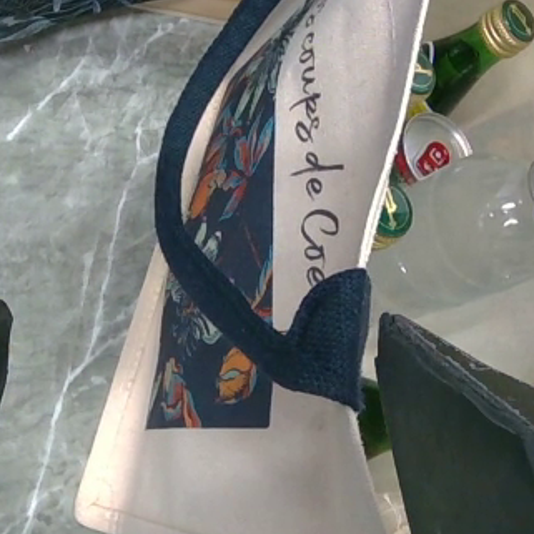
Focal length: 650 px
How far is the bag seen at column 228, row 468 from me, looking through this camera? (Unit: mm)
about 264 mm

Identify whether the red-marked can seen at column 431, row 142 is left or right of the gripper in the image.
right

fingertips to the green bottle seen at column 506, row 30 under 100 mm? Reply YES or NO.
NO

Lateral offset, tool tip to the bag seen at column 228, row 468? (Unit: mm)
right: 10 mm

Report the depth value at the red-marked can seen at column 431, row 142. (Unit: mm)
about 362 mm

